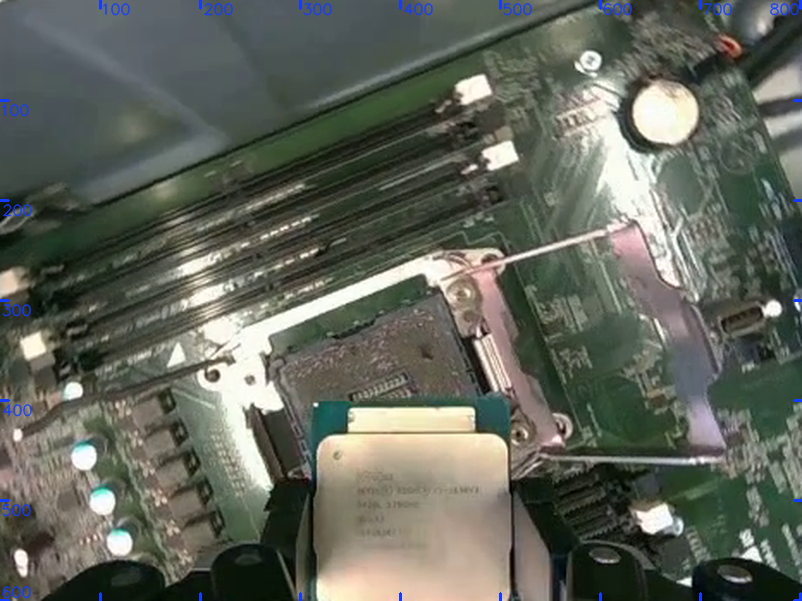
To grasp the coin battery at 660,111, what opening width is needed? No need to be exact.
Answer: It's about 2 cm across.
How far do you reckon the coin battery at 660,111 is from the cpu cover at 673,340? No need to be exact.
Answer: It comes to 7 cm.
